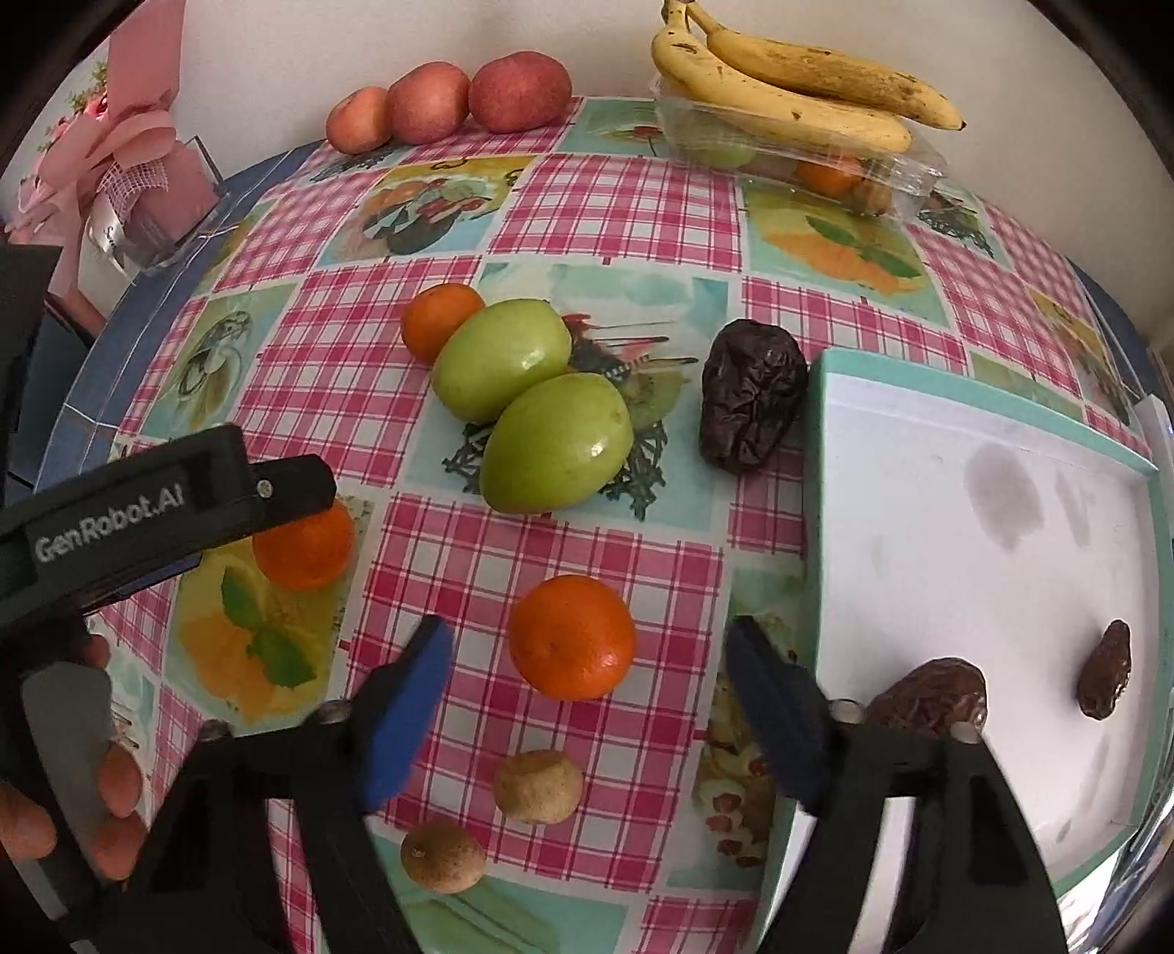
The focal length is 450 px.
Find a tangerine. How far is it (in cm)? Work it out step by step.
Position in the image: (569, 634)
Edges: (507, 637), (635, 637)
Size in the image = 635 - 507 = 128 px
Physical size: about 3.5 cm
Depth = focal length * physical size / size in the image = 450 * 3.5 / 128 = 12.3 cm
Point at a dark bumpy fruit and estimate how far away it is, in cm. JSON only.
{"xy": [756, 369], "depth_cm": 13.3}
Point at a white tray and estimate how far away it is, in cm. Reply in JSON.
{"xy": [939, 561], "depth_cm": 13.0}
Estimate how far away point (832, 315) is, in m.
0.166
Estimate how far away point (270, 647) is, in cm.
14.3
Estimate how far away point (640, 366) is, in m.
0.169
